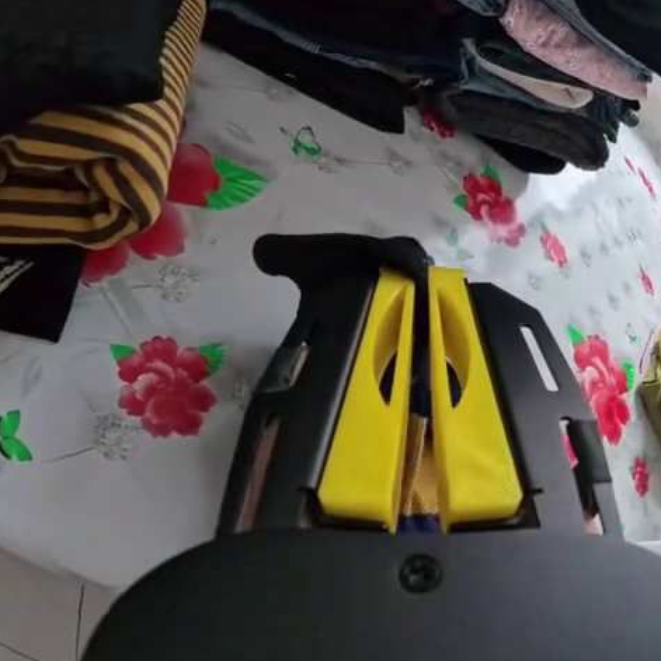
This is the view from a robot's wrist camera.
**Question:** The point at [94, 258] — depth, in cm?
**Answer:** 30.8 cm

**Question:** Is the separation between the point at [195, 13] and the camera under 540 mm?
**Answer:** yes

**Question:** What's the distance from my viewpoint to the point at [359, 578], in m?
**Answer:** 0.052 m

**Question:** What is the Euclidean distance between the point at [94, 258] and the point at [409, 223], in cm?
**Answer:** 35.3 cm

